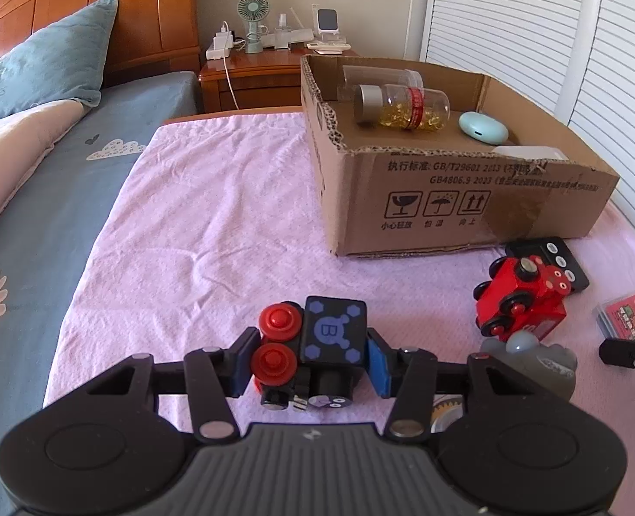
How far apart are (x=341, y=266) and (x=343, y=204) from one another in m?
0.05

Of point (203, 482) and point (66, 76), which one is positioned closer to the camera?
point (203, 482)

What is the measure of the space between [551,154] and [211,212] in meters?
0.29

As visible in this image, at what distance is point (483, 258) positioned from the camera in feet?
0.69

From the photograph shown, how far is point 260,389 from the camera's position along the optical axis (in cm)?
13.0

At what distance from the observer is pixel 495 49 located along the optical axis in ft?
2.20

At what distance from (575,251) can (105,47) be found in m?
1.12

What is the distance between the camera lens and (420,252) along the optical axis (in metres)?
0.21

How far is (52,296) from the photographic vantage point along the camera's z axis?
26.8 cm

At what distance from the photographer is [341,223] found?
7.01 inches

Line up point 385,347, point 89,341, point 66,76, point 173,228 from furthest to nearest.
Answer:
1. point 66,76
2. point 173,228
3. point 89,341
4. point 385,347

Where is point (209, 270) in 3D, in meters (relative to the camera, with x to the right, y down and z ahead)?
(-0.068, 0.008, 0.195)

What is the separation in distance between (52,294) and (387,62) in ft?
1.55

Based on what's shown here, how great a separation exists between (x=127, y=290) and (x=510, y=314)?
22.4cm

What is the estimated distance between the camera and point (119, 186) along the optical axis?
0.41 meters

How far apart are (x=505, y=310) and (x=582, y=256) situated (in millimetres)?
163

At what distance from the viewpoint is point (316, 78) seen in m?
0.33

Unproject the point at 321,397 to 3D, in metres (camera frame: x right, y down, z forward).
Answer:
(0.002, 0.057, 0.124)

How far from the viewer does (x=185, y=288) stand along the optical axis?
18.6 cm

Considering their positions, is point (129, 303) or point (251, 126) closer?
point (129, 303)

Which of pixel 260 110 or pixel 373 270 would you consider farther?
pixel 260 110

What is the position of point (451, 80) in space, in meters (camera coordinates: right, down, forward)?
(0.174, -0.230, 0.347)

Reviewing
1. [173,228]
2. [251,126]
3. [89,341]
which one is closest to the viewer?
[89,341]
